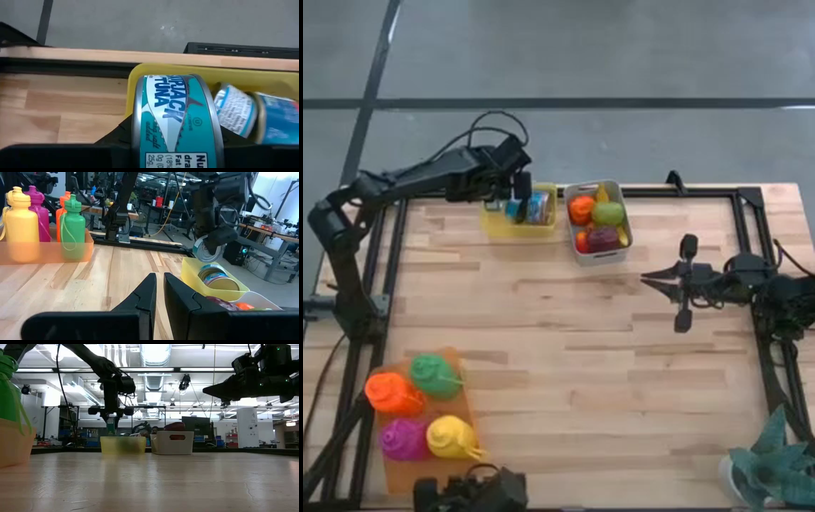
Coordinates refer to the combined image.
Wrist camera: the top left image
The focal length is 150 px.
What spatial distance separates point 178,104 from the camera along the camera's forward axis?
0.07 meters

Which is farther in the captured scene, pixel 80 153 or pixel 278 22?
pixel 278 22

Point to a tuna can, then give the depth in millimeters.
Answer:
(174,123), 64 millimeters

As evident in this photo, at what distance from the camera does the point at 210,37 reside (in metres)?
0.92

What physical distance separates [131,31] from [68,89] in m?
0.80

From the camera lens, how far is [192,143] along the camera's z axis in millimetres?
61

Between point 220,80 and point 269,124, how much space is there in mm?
58

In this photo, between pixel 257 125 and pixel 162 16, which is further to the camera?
pixel 162 16

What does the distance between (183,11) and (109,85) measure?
917 millimetres

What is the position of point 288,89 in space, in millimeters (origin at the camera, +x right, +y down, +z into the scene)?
(146, 4, 159)

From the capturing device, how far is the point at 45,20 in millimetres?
971

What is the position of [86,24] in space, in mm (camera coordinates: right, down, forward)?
(-412, -389, 958)

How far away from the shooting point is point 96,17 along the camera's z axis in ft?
3.17

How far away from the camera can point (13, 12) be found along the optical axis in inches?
38.63

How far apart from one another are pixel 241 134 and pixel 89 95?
0.617ft

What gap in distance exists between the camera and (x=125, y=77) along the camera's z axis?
216 millimetres

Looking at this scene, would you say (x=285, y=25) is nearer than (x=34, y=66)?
No

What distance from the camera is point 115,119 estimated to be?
209 mm
